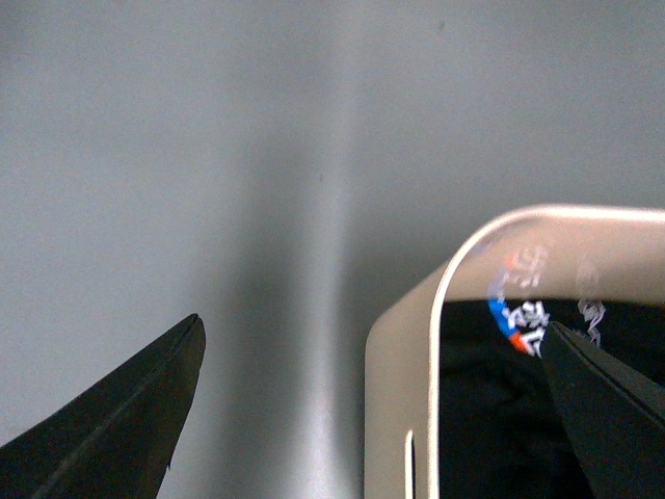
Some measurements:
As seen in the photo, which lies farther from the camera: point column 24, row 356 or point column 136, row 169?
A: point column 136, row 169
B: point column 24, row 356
A: point column 136, row 169
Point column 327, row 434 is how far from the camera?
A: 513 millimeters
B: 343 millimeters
B: 343 millimeters
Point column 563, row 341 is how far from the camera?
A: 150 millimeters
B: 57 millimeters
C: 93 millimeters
C: 93 millimeters
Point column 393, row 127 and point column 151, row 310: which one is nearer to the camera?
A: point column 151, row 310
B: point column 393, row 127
A: point column 151, row 310
